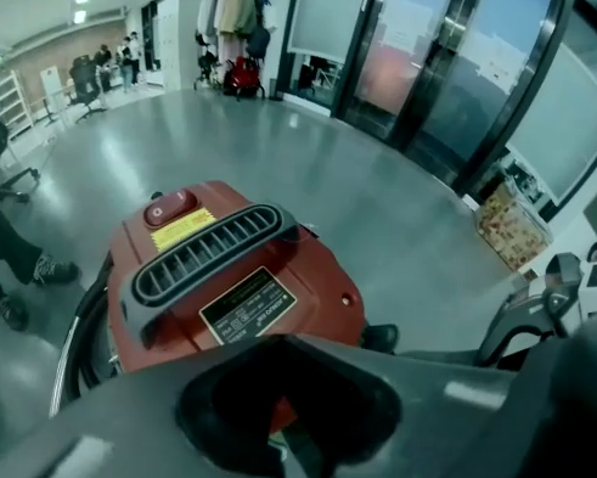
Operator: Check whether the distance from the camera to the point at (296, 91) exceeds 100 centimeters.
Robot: yes
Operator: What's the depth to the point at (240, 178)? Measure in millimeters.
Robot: Close to 882 millimeters.
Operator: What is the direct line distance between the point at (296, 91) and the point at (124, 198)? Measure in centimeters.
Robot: About 240.3 centimeters apart.
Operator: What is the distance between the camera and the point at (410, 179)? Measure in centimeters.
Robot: Roughly 138.1 centimeters from the viewpoint.
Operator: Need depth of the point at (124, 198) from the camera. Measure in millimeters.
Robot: Around 633 millimeters.
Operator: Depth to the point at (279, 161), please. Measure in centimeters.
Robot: About 106.2 centimeters.
